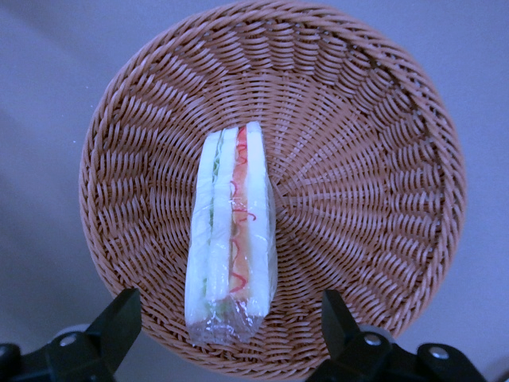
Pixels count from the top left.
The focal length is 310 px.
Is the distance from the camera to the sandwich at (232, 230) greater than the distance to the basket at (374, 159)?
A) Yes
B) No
B)

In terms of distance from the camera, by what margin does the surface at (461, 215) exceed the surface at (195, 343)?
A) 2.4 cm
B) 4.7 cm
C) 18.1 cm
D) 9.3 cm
B)

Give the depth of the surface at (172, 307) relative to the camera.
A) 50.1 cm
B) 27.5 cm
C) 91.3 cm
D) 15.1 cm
B)

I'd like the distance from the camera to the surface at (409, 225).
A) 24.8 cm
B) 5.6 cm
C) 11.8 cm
A)

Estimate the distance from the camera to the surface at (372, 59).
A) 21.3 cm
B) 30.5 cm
A)

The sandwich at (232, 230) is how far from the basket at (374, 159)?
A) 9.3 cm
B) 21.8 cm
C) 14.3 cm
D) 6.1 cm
C)

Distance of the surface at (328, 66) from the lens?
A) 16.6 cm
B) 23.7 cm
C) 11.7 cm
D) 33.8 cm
B)

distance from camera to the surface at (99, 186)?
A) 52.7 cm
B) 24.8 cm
B)

